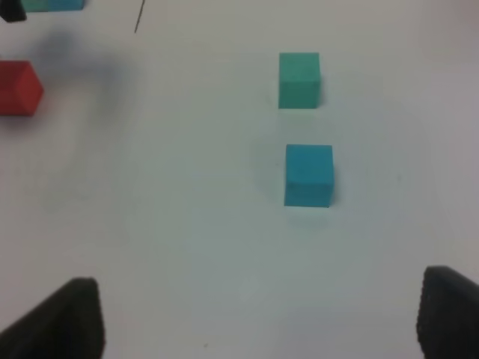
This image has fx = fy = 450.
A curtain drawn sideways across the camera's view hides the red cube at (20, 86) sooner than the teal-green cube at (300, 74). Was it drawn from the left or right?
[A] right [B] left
[B] left
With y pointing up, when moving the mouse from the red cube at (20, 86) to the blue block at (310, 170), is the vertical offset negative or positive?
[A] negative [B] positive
[A] negative
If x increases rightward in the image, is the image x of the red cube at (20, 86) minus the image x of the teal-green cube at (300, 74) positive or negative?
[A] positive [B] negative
[B] negative
